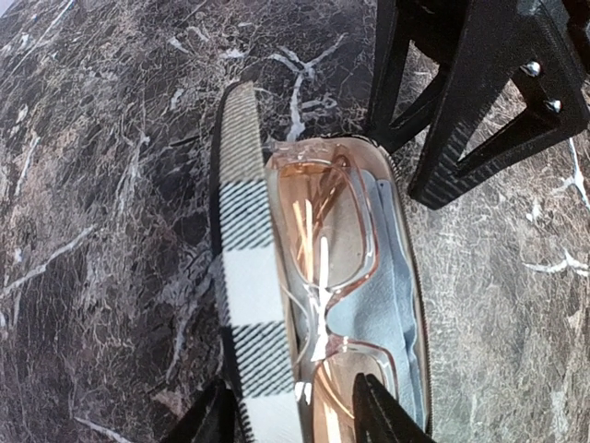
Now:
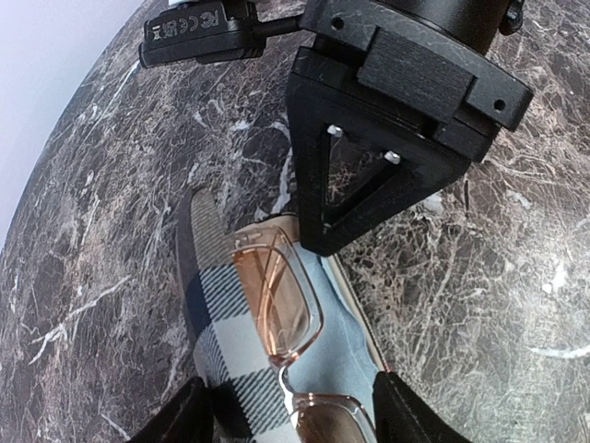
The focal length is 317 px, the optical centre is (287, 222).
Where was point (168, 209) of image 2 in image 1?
[146, 139]
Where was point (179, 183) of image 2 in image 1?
[158, 110]
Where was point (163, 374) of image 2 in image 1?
[165, 344]
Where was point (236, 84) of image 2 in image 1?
[220, 14]
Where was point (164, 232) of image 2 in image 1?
[143, 166]
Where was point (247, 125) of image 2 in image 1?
[241, 53]
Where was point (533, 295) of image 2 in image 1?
[521, 222]
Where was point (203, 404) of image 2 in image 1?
on the gripper
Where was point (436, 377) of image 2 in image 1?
[465, 292]
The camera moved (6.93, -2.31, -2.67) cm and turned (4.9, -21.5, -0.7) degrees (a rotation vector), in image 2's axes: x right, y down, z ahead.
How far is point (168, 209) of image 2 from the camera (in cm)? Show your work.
In image 1: (146, 139)
Lens distortion: too large to triangulate
Depth by eye ≈ 20.9 cm
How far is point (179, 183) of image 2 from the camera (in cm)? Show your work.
In image 1: (158, 110)
Lens distortion: too large to triangulate
Depth by eye ≈ 21.4 cm
